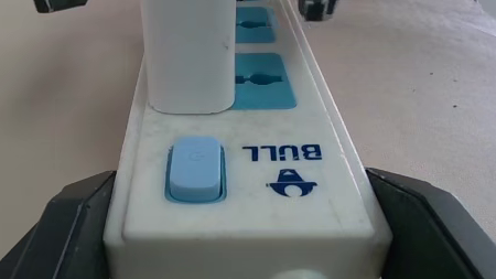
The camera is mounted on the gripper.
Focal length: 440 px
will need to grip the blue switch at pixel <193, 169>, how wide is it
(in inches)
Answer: 0.5 in
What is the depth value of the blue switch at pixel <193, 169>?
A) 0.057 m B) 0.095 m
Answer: B)
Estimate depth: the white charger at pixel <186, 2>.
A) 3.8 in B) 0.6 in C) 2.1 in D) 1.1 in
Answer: A)
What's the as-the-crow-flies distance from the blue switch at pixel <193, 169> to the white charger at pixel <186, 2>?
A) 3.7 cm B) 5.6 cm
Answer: A)
